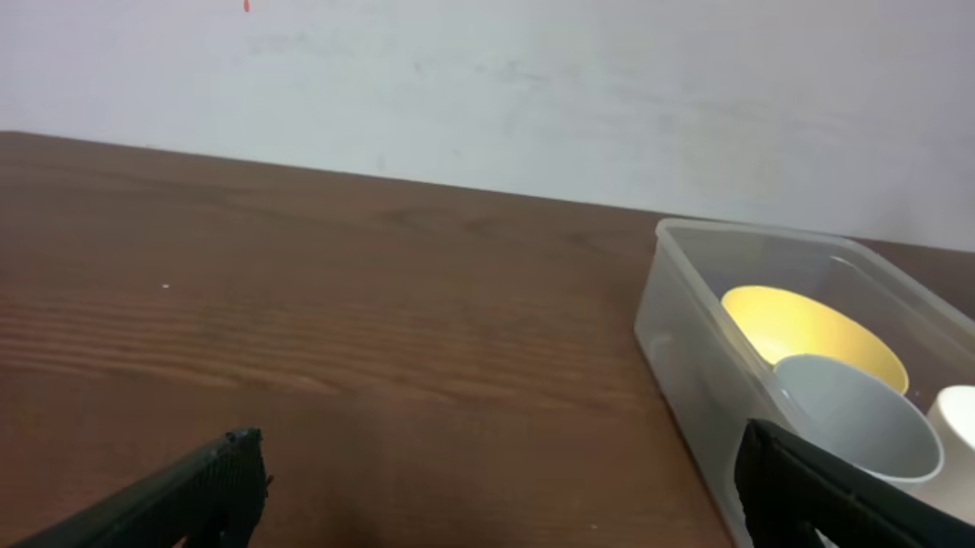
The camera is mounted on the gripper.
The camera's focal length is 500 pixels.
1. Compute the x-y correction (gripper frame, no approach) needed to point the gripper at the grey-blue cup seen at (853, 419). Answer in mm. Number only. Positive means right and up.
+195, -113
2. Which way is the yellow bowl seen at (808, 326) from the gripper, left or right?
right
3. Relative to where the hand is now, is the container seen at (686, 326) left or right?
right
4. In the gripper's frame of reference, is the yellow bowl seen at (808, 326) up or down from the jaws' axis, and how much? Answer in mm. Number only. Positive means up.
-121
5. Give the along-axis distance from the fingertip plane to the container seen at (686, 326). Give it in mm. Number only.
201
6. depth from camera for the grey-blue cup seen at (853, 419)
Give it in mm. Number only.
262
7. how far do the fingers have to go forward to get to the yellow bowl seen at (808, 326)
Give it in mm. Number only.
239
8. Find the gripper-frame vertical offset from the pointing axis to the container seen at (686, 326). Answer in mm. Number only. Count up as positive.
-98
